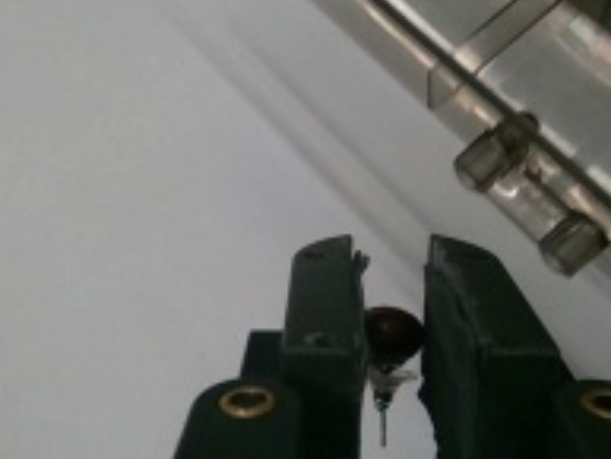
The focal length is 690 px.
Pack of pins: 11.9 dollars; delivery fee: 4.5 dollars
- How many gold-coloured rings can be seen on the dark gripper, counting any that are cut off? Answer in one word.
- Two
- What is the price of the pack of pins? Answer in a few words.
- 11.9 dollars
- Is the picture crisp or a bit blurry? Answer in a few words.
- A bit blurry
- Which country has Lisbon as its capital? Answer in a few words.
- Portugal
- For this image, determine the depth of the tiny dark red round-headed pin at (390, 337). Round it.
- roughly 9 cm
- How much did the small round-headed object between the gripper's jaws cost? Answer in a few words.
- Can't tell from the photo
